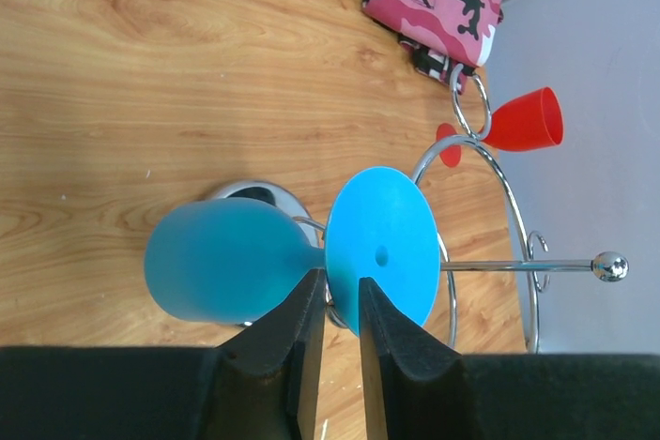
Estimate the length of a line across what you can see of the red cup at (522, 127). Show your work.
Physical size ≈ 7.4 cm
Opposite edges: (517, 98), (527, 150)
Size in pixels = √((527 - 517)² + (150 - 98)²) = 53 px
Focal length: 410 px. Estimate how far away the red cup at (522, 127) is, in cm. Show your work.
Depth = focal length × physical size / size in pixels = 410 × 7.4 / 53 = 57.2 cm
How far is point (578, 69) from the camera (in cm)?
74.7
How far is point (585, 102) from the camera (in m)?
0.749
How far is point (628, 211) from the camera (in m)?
0.730
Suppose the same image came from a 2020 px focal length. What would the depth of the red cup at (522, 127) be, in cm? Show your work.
Depth = focal length × physical size / size in pixels = 2020 × 7.4 / 53 = 282.0 cm
